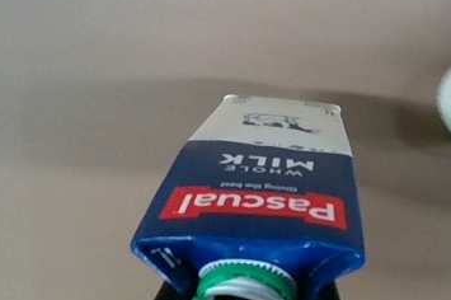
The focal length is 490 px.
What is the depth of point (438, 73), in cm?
40.0
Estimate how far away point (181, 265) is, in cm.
14.3
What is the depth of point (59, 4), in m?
0.401
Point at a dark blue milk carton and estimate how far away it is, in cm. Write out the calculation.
Location: (250, 226)
Opposite edges: (145, 260), (362, 243)
Apparent size = √((362 − 145)² + (260 − 243)²) = 218 px
Actual size ≈ 6.3 cm
Depth = focal length × actual size / apparent size = 490 × 6.3 / 218 = 14.2 cm
